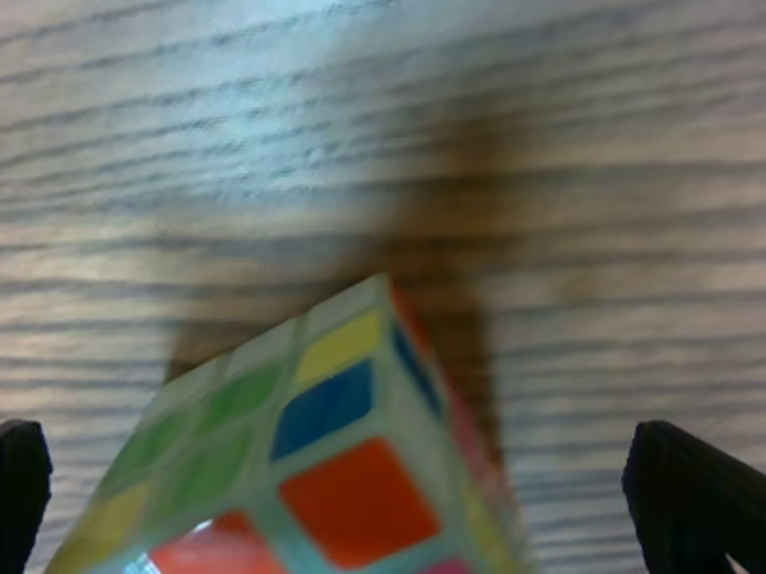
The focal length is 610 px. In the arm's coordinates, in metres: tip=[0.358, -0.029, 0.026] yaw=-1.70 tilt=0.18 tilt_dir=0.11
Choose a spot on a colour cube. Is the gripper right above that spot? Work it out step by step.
Colour cube: pixel (305, 463)
Going straight down, the gripper lands at: (326, 456)
Error right in the picture ≈ -0.001 m
Error up in the picture ≈ 0.014 m
Picture right, in the arm's axes = (cos(yaw), sin(yaw)) = (cos(-1.70), sin(-1.70)) = (-0.129, -0.992)
Picture up, in the arm's axes = (-sin(yaw), cos(yaw)) = (0.992, -0.129)
Move = error right × picture right + error up × picture up = -0.001 × (-0.129, -0.992) + 0.014 × (0.992, -0.129) = (0.014, -0.001) m
New position = tip + move = (0.358, -0.029) + (0.014, -0.001) = (0.372, -0.030) m
Distance to move = √(0.014² + (-0.001)²) = 0.014 m
Lined up (within 0.02 m)? 0.014 < 0.02, so yes
